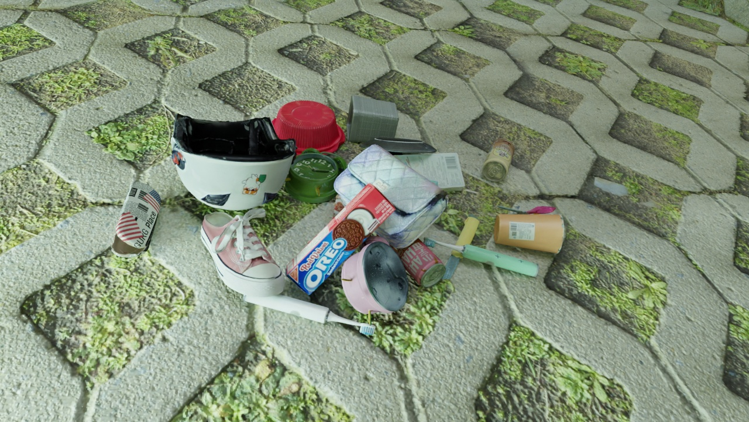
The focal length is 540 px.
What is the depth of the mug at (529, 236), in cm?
106.6
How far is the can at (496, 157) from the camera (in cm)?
127.3
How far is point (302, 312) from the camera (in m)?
0.860
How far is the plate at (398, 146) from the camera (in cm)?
123.1
